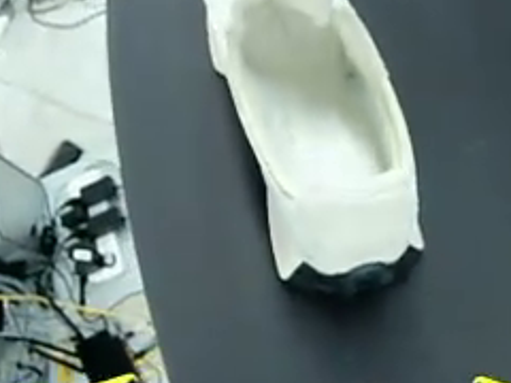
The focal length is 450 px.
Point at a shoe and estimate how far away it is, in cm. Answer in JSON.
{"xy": [316, 118], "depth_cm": 27.5}
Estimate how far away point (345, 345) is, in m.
0.273
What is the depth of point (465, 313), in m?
0.272
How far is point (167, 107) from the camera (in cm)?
32.7
